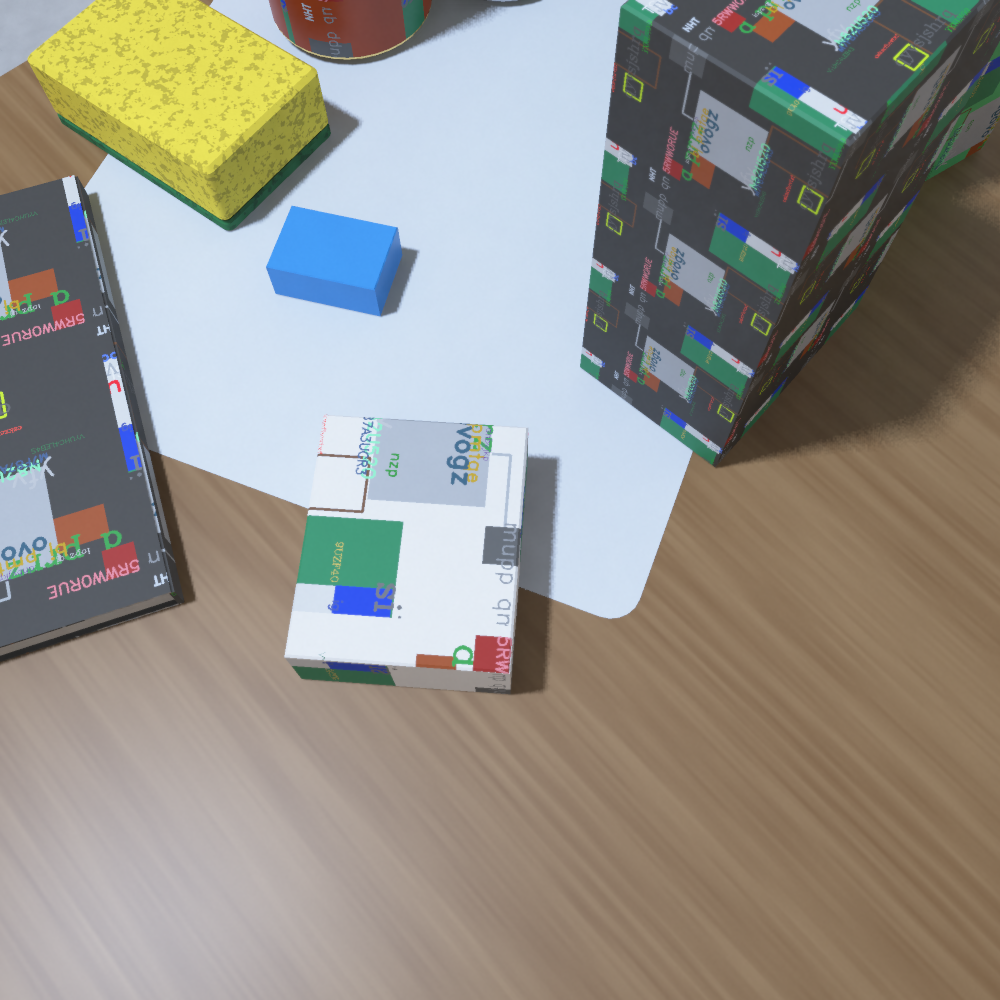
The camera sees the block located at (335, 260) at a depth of 402 millimetres.
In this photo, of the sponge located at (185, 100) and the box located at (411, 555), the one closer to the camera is the box.
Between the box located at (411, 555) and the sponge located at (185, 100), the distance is 212 millimetres.
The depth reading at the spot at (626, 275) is 332 millimetres.
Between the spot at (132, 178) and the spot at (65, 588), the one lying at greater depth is the spot at (132, 178).
